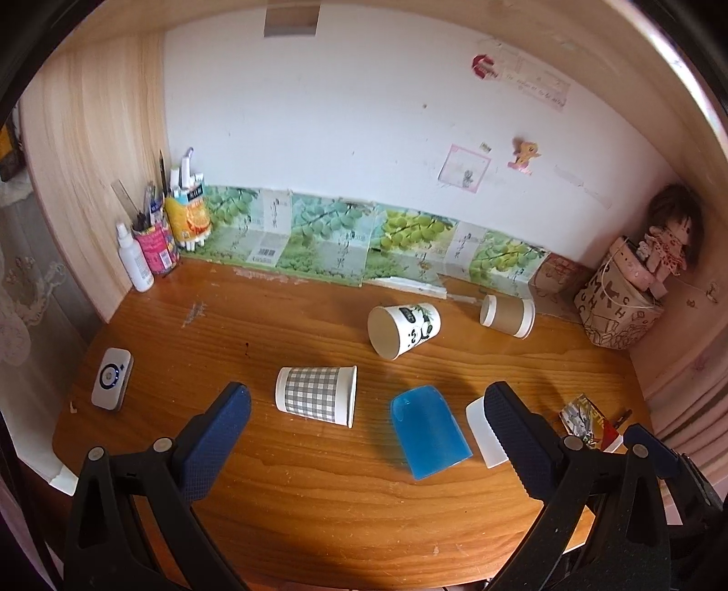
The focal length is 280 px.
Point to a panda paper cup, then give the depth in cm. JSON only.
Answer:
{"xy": [405, 330], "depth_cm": 35.1}

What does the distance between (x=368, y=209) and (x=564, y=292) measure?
514mm

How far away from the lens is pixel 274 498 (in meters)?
0.25

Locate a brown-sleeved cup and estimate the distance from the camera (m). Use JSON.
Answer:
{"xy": [508, 315], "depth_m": 0.407}

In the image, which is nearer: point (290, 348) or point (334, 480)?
point (334, 480)

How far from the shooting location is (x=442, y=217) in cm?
47.9

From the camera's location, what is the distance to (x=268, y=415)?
31.1 centimetres

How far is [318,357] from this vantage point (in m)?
0.38

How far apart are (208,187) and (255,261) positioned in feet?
0.63

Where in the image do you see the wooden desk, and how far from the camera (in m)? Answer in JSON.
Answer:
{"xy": [319, 500], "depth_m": 0.254}

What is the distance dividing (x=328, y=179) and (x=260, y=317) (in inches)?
10.08

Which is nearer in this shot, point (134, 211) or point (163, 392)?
point (163, 392)

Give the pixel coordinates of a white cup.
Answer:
(485,432)

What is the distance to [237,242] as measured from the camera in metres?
0.50

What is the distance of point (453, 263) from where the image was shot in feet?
1.82

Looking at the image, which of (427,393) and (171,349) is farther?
(171,349)

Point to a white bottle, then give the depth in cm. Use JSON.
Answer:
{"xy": [134, 259], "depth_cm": 34.9}

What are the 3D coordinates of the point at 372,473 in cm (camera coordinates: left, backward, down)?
(-0.9, -28.6, 19.9)

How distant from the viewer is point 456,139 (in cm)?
36.8

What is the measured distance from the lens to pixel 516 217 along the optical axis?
451 mm

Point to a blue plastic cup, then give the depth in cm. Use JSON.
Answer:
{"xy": [428, 430], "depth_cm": 27.5}

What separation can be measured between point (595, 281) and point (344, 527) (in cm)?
67.4

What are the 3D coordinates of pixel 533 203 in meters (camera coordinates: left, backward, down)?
(-0.312, -0.424, -0.183)
